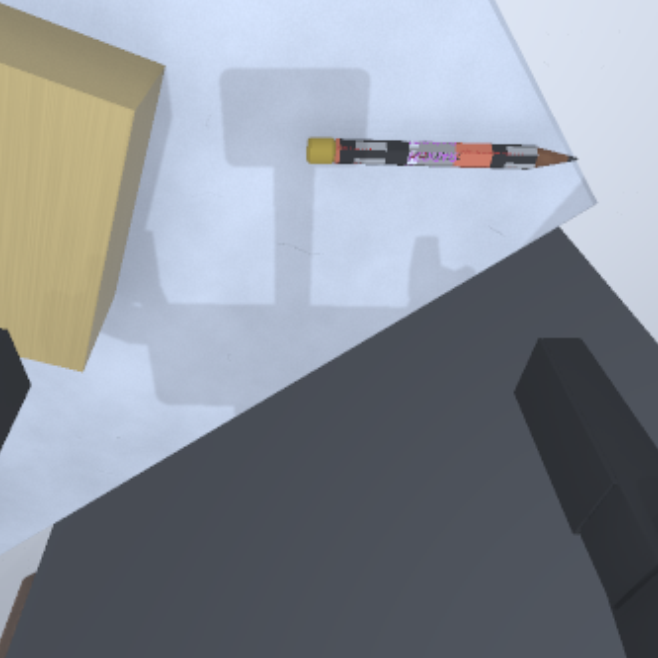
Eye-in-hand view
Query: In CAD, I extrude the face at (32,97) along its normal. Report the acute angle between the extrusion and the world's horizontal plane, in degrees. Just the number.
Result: 90
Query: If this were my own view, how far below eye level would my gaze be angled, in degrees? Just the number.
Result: 50
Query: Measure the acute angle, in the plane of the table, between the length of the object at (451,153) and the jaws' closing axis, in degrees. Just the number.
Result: 1
